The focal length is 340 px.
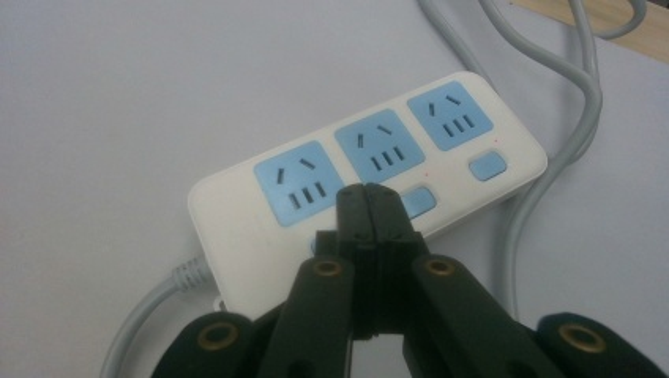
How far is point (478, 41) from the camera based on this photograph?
0.235 m

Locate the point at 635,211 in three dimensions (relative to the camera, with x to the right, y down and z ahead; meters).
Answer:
(0.168, 0.013, 0.190)

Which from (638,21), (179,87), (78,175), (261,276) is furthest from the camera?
(638,21)

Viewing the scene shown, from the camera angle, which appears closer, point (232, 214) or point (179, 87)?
point (232, 214)

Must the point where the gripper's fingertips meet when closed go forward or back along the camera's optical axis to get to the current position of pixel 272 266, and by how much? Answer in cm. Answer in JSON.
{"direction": "forward", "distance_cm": 3.0}

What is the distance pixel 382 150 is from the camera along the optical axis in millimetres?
165

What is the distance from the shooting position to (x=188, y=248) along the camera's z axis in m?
0.174

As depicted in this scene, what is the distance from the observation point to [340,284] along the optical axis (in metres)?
0.068

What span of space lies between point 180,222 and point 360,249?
0.129 metres

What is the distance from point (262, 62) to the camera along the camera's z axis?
22.1cm

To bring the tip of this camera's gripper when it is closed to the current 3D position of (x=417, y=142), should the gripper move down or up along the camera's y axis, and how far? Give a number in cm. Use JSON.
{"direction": "up", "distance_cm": 2.9}

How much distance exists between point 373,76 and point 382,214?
0.149 metres

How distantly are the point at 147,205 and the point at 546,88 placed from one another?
252 millimetres

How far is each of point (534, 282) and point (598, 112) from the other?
90mm

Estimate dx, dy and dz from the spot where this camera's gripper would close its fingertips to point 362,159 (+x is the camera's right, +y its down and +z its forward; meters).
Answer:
(0.005, -0.020, 0.051)

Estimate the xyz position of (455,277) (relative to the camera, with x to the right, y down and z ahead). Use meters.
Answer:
(0.024, 0.018, 0.069)

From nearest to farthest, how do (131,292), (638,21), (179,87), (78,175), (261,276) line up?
(261,276)
(131,292)
(78,175)
(179,87)
(638,21)

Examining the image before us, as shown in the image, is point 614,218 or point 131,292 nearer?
point 131,292

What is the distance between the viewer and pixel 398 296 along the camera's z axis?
0.082 metres

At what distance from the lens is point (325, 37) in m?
0.232

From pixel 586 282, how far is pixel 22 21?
0.373 meters

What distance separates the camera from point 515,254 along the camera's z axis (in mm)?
165

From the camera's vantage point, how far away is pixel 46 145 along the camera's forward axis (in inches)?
7.57

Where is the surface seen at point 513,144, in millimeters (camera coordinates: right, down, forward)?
(89, -22, 170)

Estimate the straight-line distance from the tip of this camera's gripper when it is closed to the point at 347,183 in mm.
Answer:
46

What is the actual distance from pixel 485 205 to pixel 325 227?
0.075 metres

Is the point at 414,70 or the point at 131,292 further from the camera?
the point at 414,70
